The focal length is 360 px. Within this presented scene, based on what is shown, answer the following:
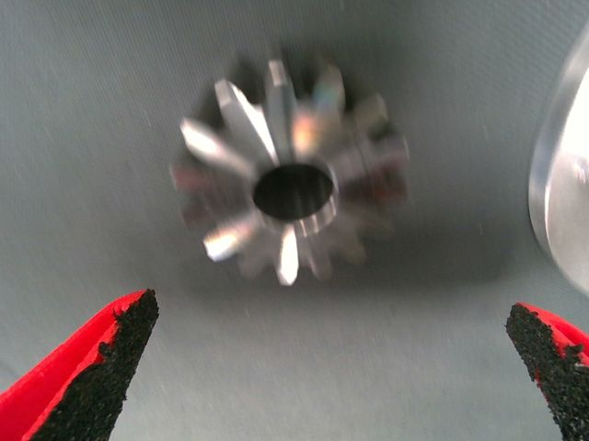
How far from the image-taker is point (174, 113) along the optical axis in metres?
0.077

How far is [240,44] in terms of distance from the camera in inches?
2.77

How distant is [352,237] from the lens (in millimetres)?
72

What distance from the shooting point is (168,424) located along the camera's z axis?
0.498ft

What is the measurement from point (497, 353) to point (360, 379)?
2.16 inches

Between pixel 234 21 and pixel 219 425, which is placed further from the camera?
pixel 219 425

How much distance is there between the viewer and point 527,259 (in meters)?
0.110

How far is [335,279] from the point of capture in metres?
0.110

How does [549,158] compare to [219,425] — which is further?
[219,425]

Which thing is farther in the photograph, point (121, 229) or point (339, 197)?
point (121, 229)

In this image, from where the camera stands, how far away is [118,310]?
0.266 feet

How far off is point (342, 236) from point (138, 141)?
5.0 cm

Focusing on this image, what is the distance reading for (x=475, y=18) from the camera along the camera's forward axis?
71 millimetres

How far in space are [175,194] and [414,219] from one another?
6.3cm

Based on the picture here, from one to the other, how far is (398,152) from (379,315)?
0.075 metres

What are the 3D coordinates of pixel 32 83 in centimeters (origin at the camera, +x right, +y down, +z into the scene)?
(-5.4, -2.9, 7.2)

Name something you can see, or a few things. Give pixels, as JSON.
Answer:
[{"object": "gear", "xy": [291, 188]}]

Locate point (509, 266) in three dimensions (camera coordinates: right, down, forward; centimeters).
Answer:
(6.6, 1.3, 11.2)
